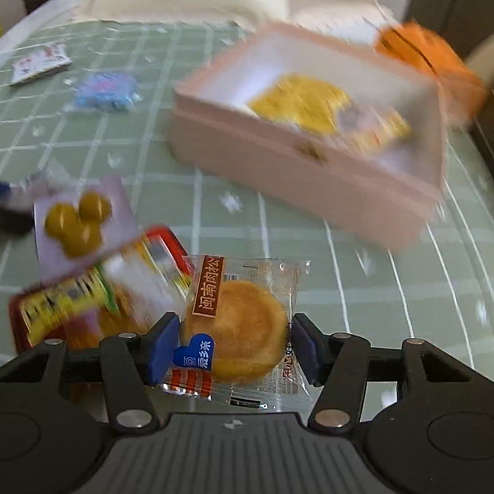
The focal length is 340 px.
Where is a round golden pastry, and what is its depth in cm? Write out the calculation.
Pixel: (247, 329)
Edge pixels: (213, 353), (273, 296)
Size in pixels = sqrt((273 - 213)^2 + (353 - 296)^2) = 83 px
Actual size ≈ 3.4 cm
Depth = focal length * actual size / size in pixels = 340 * 3.4 / 83 = 13.9 cm
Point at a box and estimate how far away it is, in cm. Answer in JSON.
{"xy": [385, 199], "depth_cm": 19.8}
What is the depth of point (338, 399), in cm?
6.2
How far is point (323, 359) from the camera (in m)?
0.090
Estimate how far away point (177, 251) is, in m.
0.220
